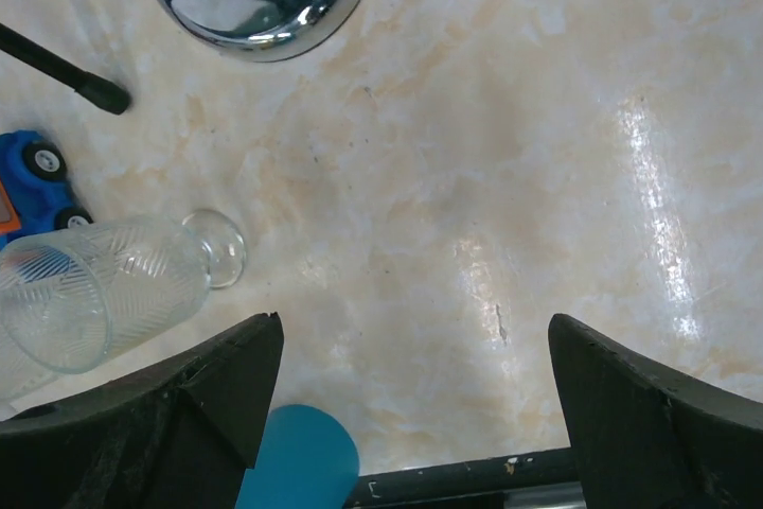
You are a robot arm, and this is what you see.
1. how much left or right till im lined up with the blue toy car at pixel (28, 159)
Left by 26.1 cm.
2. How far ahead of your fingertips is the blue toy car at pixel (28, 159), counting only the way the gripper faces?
16.7 cm.
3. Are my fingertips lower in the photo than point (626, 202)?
Yes.
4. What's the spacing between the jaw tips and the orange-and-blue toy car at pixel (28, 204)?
31.0 cm.
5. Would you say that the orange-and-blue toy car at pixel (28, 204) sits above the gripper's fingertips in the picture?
Yes.
